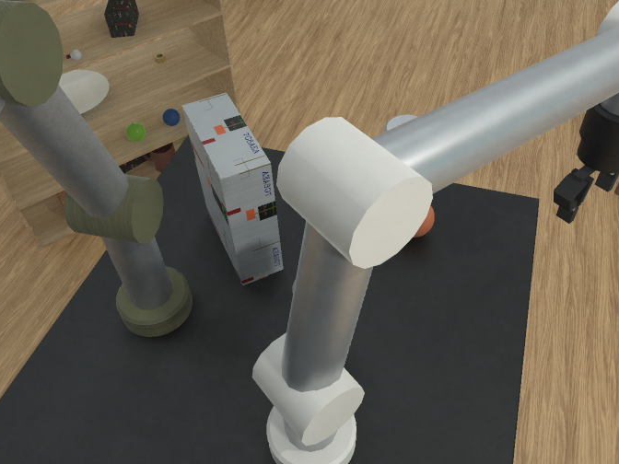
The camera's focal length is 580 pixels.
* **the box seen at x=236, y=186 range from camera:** 64.9 centimetres
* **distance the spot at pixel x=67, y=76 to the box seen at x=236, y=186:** 141.2 centimetres
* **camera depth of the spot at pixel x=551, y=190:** 193.3 centimetres
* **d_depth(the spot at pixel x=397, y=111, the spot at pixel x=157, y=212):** 161.1 centimetres
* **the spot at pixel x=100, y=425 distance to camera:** 65.6 centimetres
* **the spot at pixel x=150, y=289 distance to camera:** 69.0 centimetres
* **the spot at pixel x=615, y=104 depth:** 60.4 centimetres
